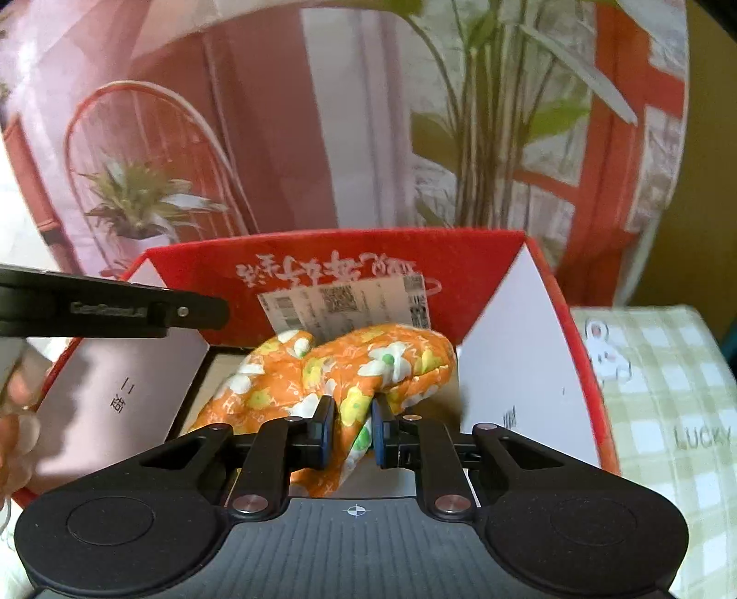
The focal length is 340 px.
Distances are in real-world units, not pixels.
Point [641, 334] and point [410, 138] are 33.4 cm apart.
The straight-line distance between point [536, 461] and point [271, 44] is 38.4 cm.
A straight line from point [245, 149] to point [369, 216] would be 16.9 cm long.
Comparing point [271, 44] and point [369, 216], the smaller distance from the camera belongs to point [271, 44].
